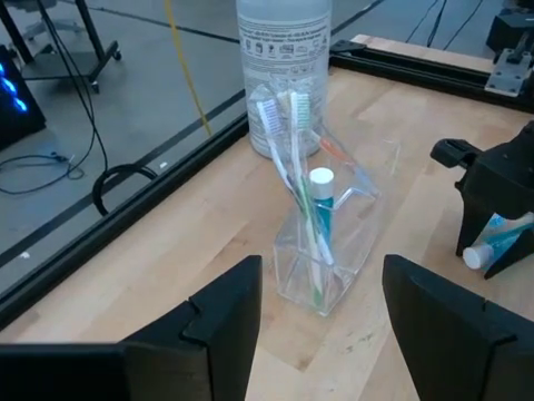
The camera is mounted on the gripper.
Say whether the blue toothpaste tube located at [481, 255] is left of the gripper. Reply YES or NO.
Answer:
NO
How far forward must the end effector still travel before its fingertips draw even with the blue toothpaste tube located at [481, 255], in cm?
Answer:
20.9 centimetres
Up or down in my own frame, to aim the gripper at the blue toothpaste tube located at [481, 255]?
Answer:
down
